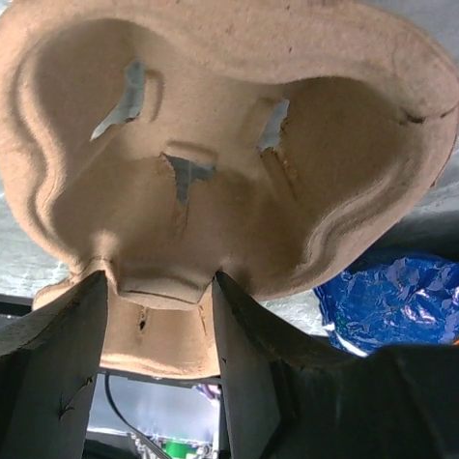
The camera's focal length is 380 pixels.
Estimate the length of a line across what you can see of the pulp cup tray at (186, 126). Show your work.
Real size ≈ 10.5 cm
Edge pixels: (4, 189), (427, 189)
Apparent size = 427 - 4 = 423 px
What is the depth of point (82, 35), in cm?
7.6
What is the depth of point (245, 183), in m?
0.142
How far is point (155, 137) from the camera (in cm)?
13.6
